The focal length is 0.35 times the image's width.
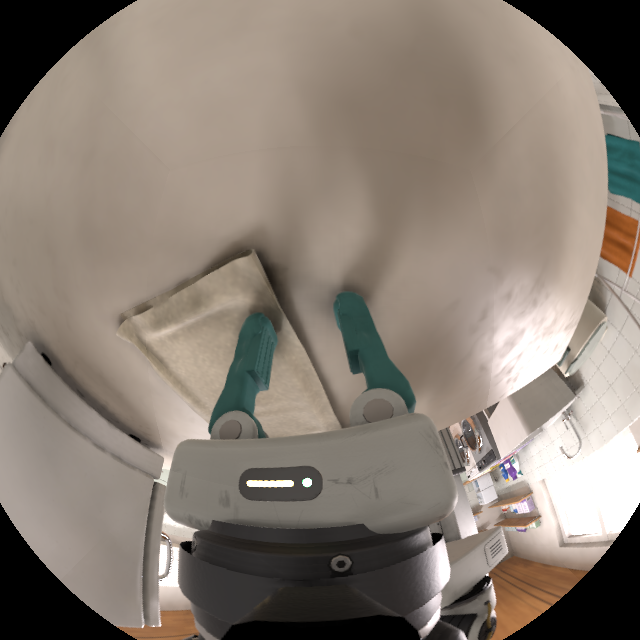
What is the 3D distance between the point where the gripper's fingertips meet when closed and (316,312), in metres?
0.009

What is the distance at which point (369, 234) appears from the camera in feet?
0.332

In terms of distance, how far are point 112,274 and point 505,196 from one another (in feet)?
0.815

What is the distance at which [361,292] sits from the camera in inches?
4.75

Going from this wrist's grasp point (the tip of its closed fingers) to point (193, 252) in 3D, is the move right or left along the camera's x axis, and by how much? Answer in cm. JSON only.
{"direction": "left", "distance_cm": 5.6}

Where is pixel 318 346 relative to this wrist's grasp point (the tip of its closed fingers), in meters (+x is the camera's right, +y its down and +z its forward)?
(0.008, 0.017, 0.019)

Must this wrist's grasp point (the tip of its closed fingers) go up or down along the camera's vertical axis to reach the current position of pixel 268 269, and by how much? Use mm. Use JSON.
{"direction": "up", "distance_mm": 26}

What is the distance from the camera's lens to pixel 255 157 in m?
0.075

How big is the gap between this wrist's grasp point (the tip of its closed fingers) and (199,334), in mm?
68

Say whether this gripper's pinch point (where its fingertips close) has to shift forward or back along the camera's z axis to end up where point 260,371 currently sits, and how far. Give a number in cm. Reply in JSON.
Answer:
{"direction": "back", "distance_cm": 3.0}

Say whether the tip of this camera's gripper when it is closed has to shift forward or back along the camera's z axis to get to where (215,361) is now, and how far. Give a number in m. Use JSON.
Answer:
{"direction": "forward", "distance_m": 0.019}

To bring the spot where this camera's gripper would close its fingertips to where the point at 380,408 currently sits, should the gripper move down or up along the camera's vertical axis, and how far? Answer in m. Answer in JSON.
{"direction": "down", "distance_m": 0.027}

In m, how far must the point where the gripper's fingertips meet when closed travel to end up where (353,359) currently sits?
0.044

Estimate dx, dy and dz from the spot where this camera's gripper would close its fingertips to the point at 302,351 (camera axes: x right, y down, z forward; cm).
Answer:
(-0.2, 2.0, 1.4)

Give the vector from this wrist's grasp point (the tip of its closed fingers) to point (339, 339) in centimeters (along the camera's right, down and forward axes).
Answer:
(2.1, 1.2, 1.7)

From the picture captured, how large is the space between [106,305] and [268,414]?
16.3 cm

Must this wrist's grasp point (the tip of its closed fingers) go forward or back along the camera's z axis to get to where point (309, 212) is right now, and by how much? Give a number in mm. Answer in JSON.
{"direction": "back", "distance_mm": 30}

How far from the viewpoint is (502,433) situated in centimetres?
102.4

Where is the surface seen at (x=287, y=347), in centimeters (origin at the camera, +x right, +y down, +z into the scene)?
(-2.0, 1.7, 13.6)

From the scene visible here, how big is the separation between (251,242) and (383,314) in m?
0.085
